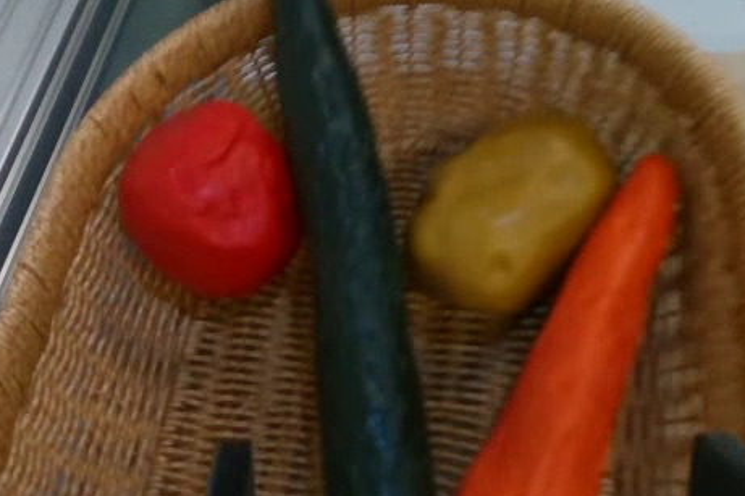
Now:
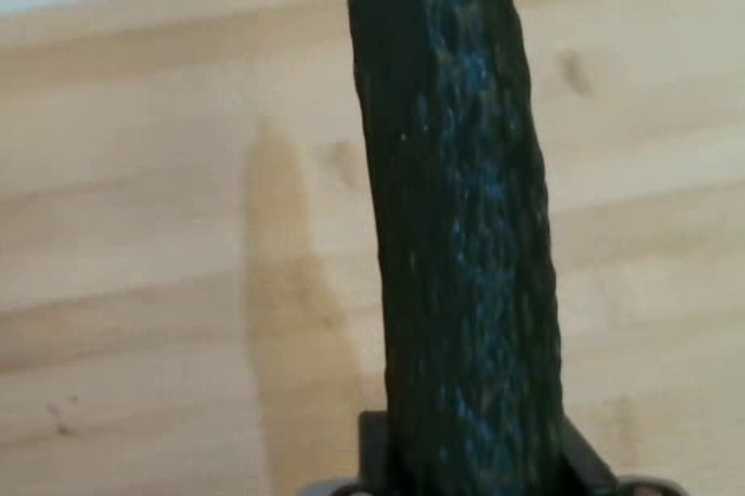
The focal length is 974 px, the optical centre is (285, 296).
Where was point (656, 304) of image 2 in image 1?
out of view
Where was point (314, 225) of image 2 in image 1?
out of view
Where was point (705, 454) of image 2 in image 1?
out of view
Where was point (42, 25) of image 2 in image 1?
out of view
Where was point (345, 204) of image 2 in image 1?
out of view
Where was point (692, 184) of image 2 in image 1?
out of view
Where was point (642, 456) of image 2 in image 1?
out of view
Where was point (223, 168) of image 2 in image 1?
out of view
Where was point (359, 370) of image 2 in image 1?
out of view
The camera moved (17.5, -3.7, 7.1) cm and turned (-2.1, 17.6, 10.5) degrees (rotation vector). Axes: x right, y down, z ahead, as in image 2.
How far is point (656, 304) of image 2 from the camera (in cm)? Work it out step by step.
Match in image 1: out of view, so can't triangulate
Depth by eye ≈ 33.5 cm
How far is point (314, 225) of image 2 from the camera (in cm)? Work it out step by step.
Match in image 1: out of view, so can't triangulate
Depth by eye ≈ 35.5 cm
